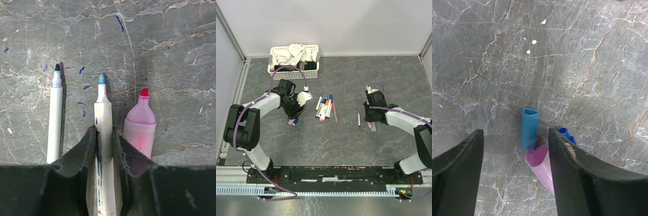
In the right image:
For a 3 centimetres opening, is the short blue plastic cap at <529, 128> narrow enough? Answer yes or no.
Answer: yes
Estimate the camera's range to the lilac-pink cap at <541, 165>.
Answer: 14.5 centimetres
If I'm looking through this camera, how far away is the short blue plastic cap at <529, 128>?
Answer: 15.0 centimetres
